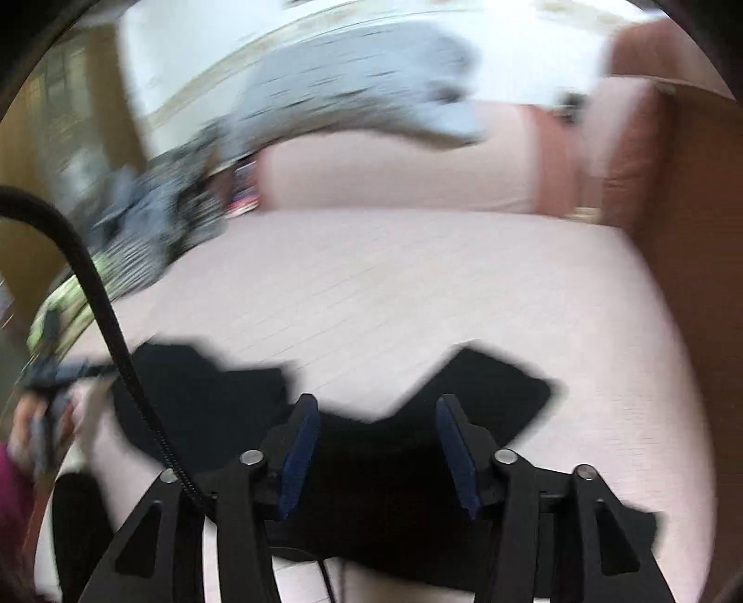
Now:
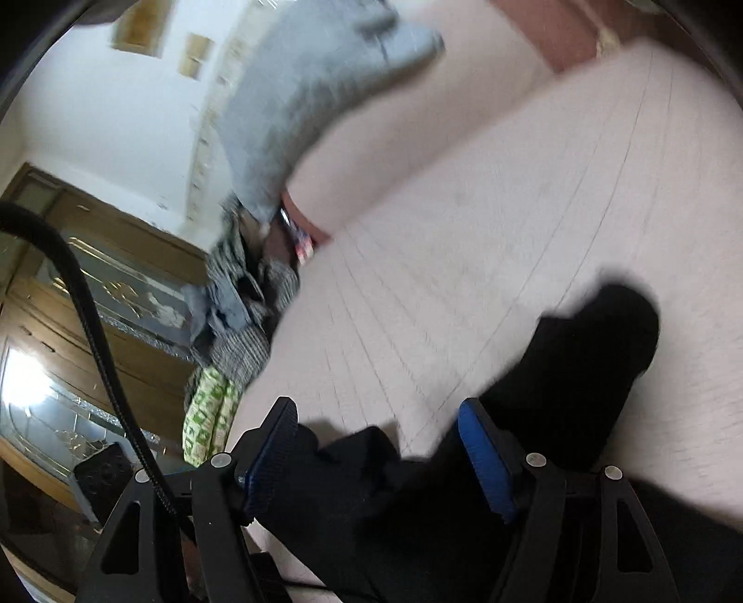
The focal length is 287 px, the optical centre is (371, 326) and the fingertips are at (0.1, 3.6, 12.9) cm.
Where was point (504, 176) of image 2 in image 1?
[456, 249]
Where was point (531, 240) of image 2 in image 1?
[456, 300]
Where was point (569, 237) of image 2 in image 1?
[483, 310]
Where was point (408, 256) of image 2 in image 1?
[351, 261]
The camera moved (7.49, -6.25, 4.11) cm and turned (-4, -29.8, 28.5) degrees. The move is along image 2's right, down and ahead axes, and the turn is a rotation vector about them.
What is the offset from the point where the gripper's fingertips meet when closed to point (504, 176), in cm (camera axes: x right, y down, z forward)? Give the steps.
Match in image 1: (456, 249)
Lens distortion: too large to triangulate
Estimated depth ≈ 23.4 cm
Right of the camera ≈ 13.2 cm
Down from the camera ≈ -14.9 cm
Offset = (right, down, depth) - fingertips = (13.2, -14.9, 23.4) - (0.1, 3.6, 12.9) = (13.1, -18.5, 10.5) cm
Between the fingers? no
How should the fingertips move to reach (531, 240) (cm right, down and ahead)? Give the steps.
Match in image 1: (456, 300)
Lens distortion: too large to triangulate
Estimated depth ≈ 18.4 cm
Right of the camera ≈ 12.0 cm
Down from the camera ≈ -6.4 cm
Offset = (right, down, depth) - fingertips = (12.0, -6.4, 18.4) - (0.1, 3.6, 12.9) = (11.9, -10.0, 5.5) cm
Between the fingers? no
